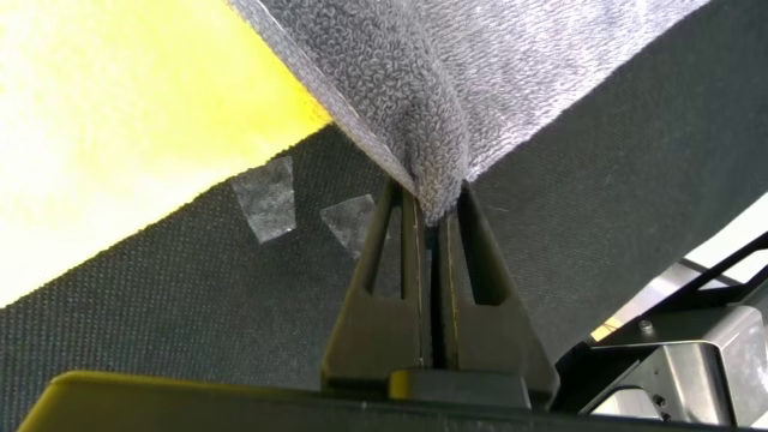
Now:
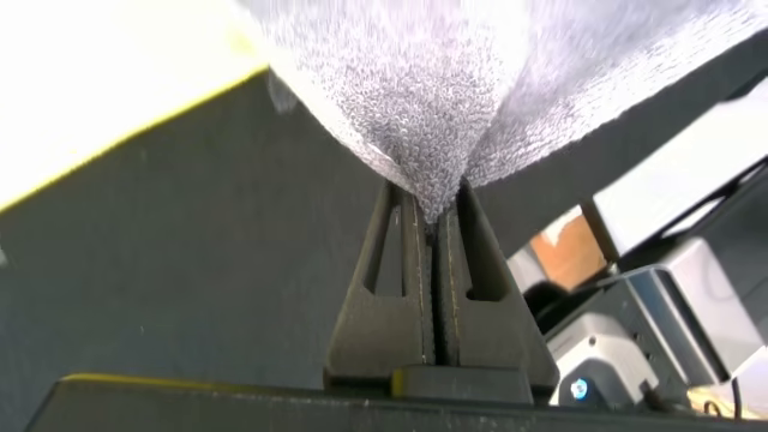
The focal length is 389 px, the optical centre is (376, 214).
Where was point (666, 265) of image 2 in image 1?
[713, 340]
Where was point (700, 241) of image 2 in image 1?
[751, 313]
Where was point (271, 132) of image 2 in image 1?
[257, 286]
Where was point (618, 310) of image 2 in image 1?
[649, 376]
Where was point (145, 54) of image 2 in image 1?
out of view
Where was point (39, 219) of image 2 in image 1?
out of view
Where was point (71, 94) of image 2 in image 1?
out of view
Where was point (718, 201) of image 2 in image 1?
[767, 252]
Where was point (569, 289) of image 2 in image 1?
[594, 349]
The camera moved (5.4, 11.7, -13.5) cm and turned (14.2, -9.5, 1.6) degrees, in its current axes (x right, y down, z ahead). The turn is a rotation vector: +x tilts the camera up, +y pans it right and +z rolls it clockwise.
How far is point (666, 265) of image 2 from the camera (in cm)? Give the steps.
Same point in image 1: (713, 340)
Lens distortion: small
Without the rotation = (713, 340) rotated by (-14.2, 9.5, -1.6) degrees = (916, 485)
Disparity in x = 916 − 666 = 250 px
Pixels from centre = 916 − 376 = 540 px
Depth = (focal length × move right − pixels from centre × move ahead) ÷ disparity = (389 × 5.4 − 540 × (-13.5)) ÷ 250 = (2100.6 − (-7290)) ÷ 250 = 9390.6 ÷ 250 = 37.6 cm
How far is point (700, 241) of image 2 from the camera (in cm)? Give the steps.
Same point in image 1: (751, 313)
Lens distortion: small
Without the rotation = (751, 313) rotated by (-14.2, 9.5, -1.6) degrees = (965, 447)
Disparity in x = 965 − 700 = 265 px
Pixels from centre = 965 − 376 = 589 px
Depth = (focal length × move right − pixels from centre × move ahead) ÷ disparity = (389 × 5.4 − 589 × (-13.5)) ÷ 265 = (2100.6 − (-7951.5)) ÷ 265 = 10052.1 ÷ 265 = 37.9 cm
